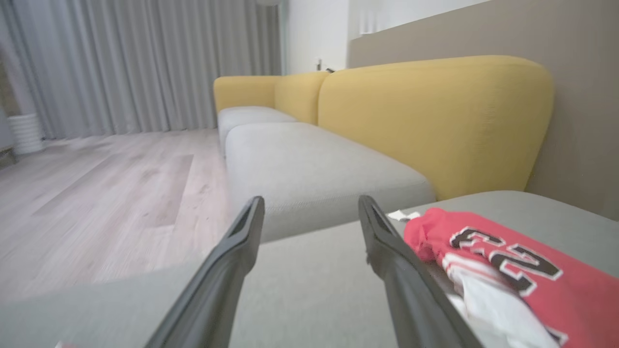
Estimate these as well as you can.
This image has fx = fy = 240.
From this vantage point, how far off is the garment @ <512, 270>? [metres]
0.19
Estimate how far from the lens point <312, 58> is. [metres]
2.24
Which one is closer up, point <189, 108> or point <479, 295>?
point <479, 295>
